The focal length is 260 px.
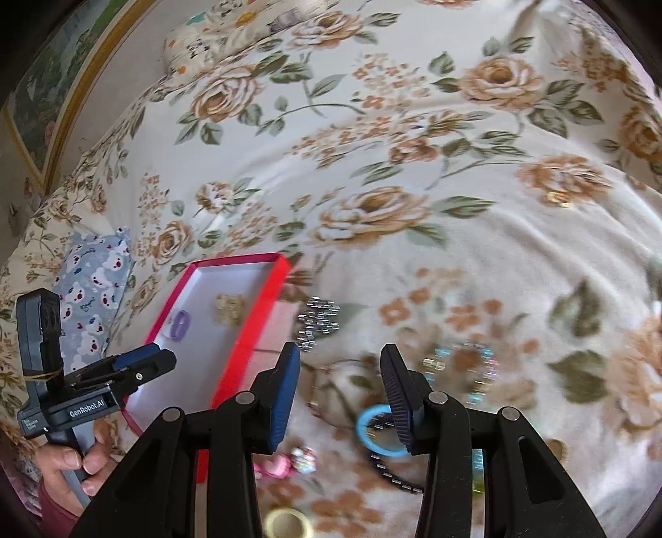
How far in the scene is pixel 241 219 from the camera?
1.543ft

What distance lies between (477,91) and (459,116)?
7.6 cm

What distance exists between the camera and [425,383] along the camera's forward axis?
0.09 metres

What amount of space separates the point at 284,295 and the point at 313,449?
175 millimetres

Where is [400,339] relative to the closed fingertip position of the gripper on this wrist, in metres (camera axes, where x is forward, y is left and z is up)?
(0.060, -0.049, -0.008)

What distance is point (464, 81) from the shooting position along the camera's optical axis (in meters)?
0.31

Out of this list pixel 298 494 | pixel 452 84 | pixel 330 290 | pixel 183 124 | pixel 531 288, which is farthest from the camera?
pixel 183 124

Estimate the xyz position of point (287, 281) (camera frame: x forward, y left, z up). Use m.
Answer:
(0.302, 0.058, 0.002)

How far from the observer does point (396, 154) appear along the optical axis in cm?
35.3

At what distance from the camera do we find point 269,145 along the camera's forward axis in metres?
0.45

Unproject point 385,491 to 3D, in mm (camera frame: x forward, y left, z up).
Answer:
(115, -31, -128)

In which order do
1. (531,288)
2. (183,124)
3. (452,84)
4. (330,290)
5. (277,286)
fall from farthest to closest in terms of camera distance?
(183,124) → (452,84) → (277,286) → (330,290) → (531,288)

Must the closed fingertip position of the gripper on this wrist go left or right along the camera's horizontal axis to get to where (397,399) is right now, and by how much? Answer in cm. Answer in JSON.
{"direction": "right", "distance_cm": 2.1}

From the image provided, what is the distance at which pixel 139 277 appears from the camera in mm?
578

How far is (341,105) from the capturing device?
1.290 feet

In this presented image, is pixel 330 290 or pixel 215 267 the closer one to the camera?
pixel 330 290

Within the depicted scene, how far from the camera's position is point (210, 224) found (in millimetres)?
506

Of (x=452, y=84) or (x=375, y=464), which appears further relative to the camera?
(x=452, y=84)

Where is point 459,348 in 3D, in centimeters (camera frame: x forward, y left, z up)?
(16.1, -8.8, -4.7)

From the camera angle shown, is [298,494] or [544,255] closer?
[298,494]

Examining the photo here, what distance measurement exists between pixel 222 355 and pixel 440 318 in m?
0.23

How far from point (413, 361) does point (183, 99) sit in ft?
2.17

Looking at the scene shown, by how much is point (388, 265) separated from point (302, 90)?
0.40m

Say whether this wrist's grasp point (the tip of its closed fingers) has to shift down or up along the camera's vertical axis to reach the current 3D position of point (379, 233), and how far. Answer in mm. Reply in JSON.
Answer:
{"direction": "up", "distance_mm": 90}

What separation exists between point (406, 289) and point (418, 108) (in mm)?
371

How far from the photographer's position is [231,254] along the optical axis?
0.41 metres

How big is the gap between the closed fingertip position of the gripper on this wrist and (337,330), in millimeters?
93
